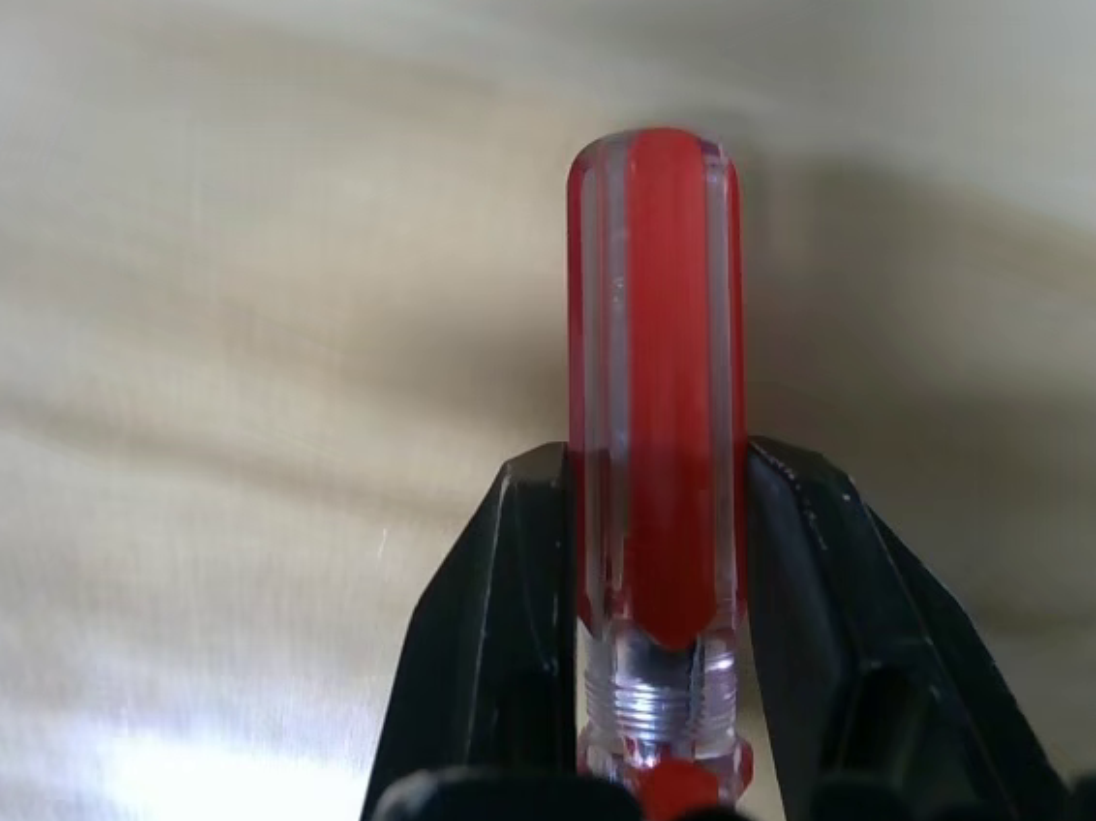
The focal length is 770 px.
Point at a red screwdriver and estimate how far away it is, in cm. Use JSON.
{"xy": [653, 454], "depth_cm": 9.2}
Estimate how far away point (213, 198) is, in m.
0.118
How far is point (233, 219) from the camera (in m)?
0.117
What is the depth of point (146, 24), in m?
0.121
